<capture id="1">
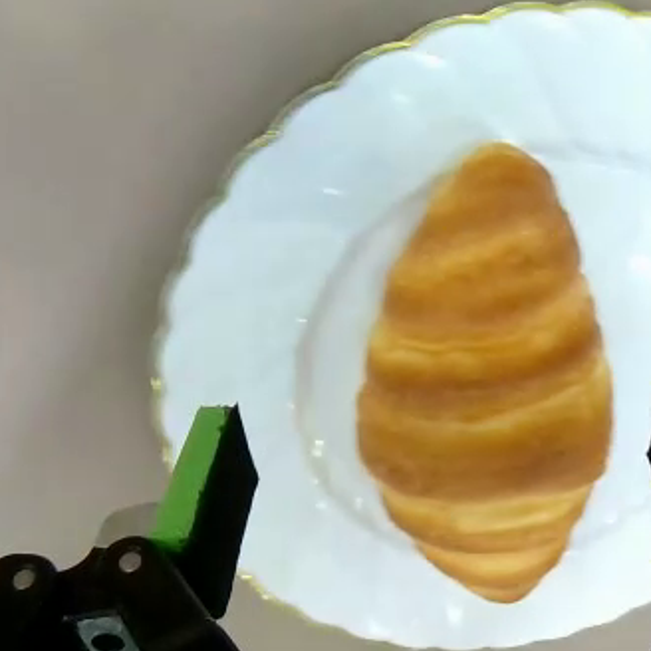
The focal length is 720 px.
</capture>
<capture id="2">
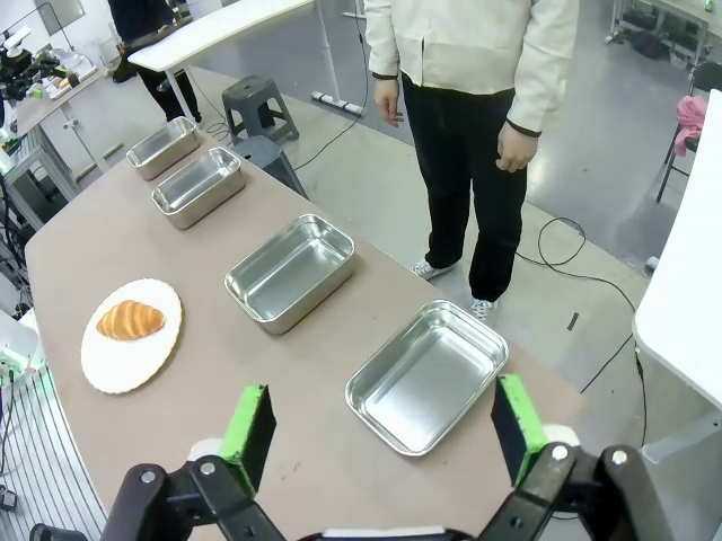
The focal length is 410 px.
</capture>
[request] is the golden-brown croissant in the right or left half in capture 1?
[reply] right
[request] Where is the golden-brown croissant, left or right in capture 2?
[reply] left
